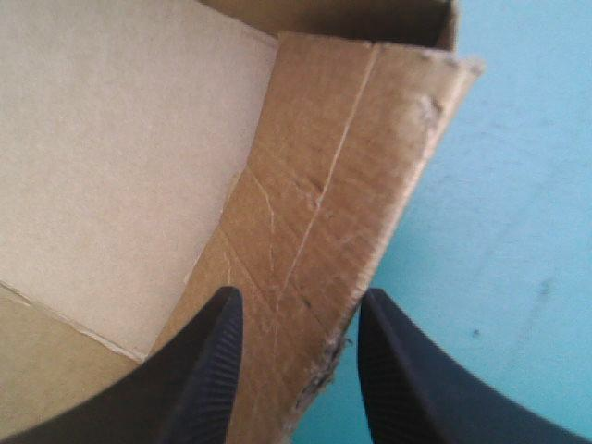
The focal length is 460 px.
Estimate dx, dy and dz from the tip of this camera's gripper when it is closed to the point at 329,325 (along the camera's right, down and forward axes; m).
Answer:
(0.008, 0.000, -0.005)

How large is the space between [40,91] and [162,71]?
65mm

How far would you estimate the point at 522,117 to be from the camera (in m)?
0.209

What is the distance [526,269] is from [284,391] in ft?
0.473

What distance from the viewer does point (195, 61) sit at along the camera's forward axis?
223mm

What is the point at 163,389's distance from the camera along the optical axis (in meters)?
0.073

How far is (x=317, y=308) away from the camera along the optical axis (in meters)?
0.124

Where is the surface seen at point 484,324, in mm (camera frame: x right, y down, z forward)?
(91, 60, 222)

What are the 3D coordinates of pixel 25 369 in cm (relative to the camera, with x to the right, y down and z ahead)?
(-13.3, 8.4, 22.8)

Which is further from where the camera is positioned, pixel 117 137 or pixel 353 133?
pixel 117 137

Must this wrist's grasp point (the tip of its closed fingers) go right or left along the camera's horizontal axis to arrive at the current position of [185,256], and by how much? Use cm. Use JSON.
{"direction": "left", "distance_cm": 5.8}

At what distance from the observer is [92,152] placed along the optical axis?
0.771ft

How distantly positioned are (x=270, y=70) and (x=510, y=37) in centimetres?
10.9

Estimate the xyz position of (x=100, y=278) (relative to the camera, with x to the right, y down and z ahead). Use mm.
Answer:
(-102, 41, 241)

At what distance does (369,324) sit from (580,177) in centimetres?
15.8

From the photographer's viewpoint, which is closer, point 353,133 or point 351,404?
point 353,133

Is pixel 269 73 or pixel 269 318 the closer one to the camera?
pixel 269 318

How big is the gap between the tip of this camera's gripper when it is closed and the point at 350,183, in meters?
0.039

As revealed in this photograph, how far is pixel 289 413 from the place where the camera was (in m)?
0.124

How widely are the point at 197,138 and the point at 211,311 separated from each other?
14.1cm

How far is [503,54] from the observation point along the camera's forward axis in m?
0.208

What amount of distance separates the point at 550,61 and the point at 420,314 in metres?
0.131

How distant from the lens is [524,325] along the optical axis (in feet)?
0.720

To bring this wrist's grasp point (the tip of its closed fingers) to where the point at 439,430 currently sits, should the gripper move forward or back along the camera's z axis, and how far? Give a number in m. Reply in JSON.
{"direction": "back", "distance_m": 0.060}

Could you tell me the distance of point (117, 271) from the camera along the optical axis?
0.787 ft
